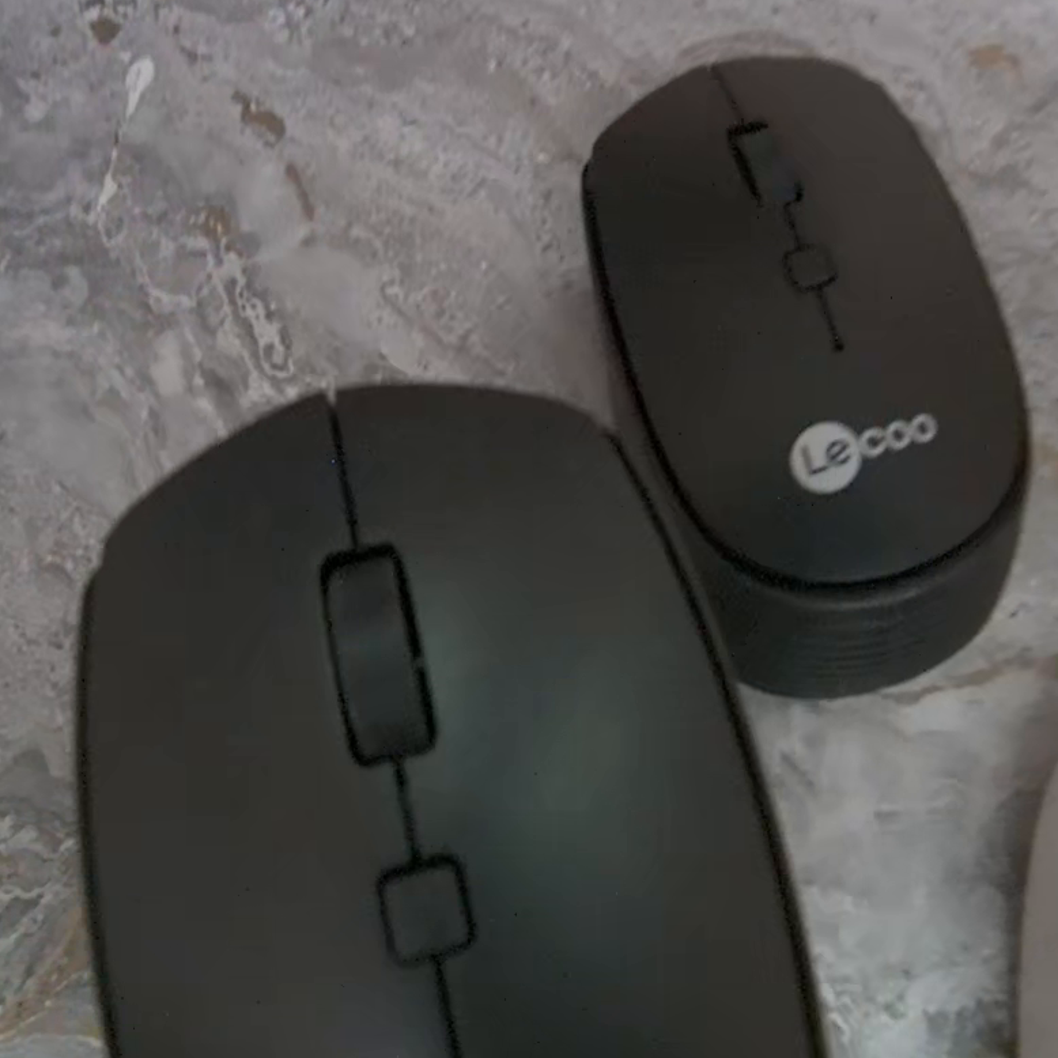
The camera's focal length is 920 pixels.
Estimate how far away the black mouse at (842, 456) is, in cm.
13.5
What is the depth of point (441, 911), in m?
0.062
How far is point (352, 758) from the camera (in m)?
0.065
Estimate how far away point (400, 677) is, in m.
0.066
